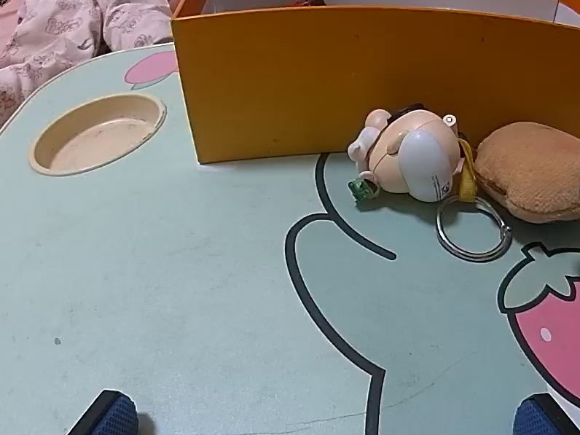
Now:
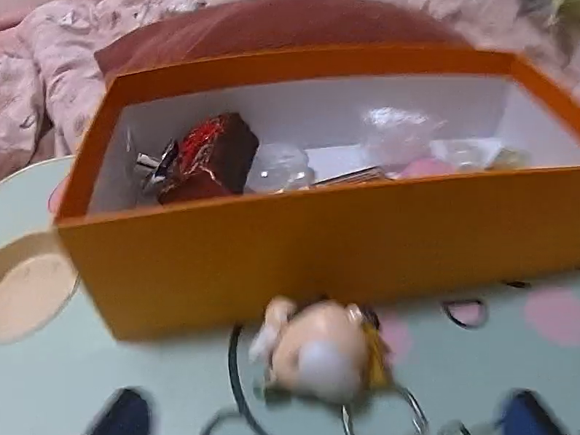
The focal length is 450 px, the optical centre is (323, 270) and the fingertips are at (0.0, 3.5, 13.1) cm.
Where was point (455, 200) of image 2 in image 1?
[526, 48]
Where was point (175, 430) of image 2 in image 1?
[262, 231]
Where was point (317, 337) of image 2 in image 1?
[418, 129]
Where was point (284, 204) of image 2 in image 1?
[387, 19]
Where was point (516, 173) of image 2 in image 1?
[576, 31]
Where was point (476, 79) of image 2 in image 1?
out of view
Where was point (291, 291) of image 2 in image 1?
[386, 108]
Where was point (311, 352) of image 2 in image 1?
[413, 138]
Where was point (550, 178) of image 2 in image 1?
out of view
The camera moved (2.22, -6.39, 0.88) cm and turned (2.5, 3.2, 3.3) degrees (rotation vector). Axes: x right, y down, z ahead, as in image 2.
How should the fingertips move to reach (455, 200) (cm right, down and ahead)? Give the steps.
Same point in image 1: (526, 48)
Lens distortion: too large to triangulate
Estimated depth ≈ 14.7 cm
Right of the camera ≈ 4.5 cm
Down from the camera ≈ -2.4 cm
Offset = (right, down, depth) − fingertips = (4.5, -2.4, 14.7) − (0.0, 3.5, 13.1) = (4.5, -5.9, 1.6) cm
Is that point where the fingertips would close? no
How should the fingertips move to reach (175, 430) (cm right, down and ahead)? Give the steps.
Same point in image 1: (262, 231)
Lens distortion: too large to triangulate
Estimated depth ≈ 14.9 cm
Right of the camera ≈ -5.3 cm
Down from the camera ≈ 5.8 cm
Offset = (right, down, depth) − fingertips = (-5.3, 5.8, 14.9) − (0.0, 3.5, 13.1) = (-5.3, 2.3, 1.8) cm
Is that point where the fingertips would close? no
